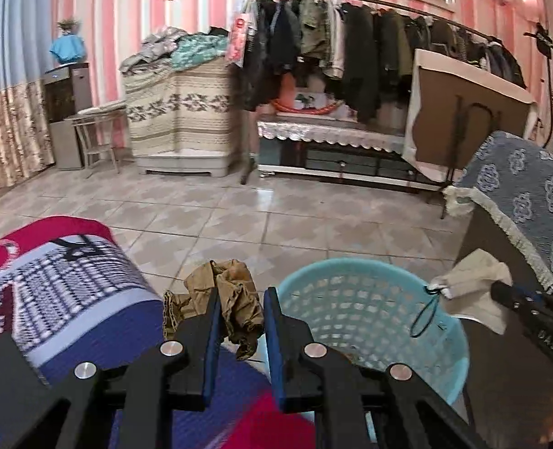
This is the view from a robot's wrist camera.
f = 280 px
Point [337, 22] has a depth from the camera of 135 cm.
Between point [305, 29] and point [148, 192], the one that comes first in depth is point [305, 29].
The camera is separated from point [320, 194] by 179 cm.
Depth-wise, of point [165, 379] and point [360, 245], the nearer is point [165, 379].
The straight-line distance between point [305, 29] and point [317, 6] is 22 cm.
In this image, the depth of point [317, 6] is roughly 132 cm.
